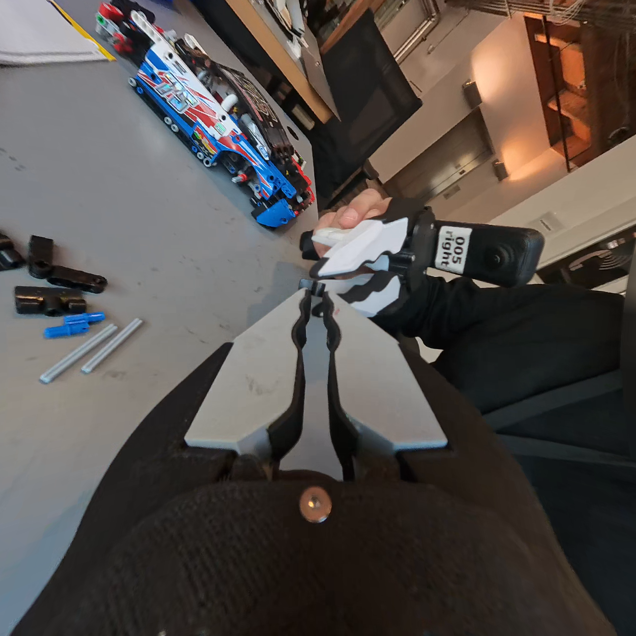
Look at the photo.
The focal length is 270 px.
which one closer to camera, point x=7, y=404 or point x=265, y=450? Point x=265, y=450, it seems.
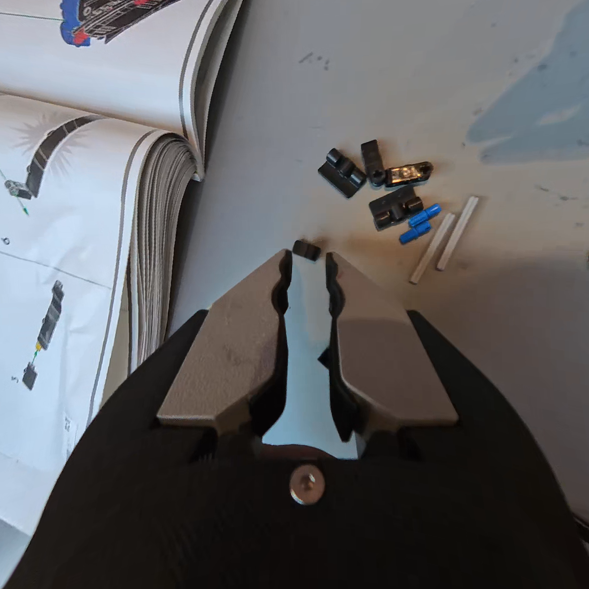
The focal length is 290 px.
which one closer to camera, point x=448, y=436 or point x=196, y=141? Point x=448, y=436, it seems.
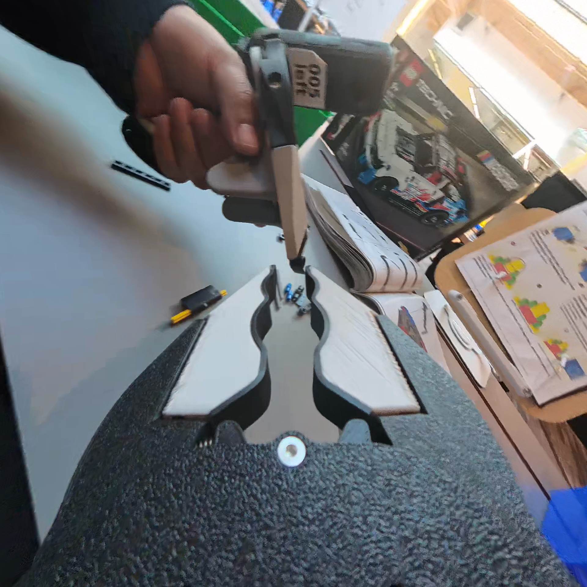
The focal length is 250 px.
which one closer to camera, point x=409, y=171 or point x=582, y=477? Point x=409, y=171, it seems.
